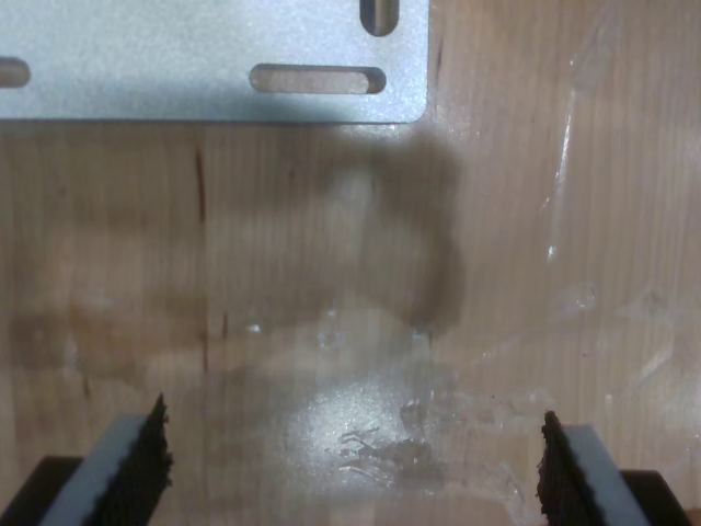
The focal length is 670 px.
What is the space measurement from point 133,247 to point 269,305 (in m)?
0.036

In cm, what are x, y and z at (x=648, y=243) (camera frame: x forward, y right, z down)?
(18.3, 7.9, -0.5)

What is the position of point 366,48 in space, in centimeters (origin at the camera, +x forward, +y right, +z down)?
(15.9, 0.2, -5.0)

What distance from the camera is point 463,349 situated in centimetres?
17.9

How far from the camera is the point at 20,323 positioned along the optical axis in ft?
0.520

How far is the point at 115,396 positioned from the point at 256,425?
0.036 metres

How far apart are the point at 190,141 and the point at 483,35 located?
0.249 ft

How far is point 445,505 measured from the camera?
0.608ft

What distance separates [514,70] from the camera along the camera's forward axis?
0.168 m

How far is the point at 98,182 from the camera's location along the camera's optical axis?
0.156 m

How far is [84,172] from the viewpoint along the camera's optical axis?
0.509ft

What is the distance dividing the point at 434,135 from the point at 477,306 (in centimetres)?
4.7

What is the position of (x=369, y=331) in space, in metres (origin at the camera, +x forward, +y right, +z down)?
(0.174, 0.003, 0.018)

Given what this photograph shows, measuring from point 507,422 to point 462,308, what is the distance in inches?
1.40

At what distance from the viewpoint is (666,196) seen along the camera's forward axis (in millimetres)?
181

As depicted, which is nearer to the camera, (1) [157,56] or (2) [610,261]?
(1) [157,56]

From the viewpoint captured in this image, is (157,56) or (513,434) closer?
(157,56)

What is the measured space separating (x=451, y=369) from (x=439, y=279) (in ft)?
0.082

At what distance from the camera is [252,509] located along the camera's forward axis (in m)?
0.176

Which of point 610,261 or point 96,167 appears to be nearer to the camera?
point 96,167

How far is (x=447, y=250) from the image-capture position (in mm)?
174
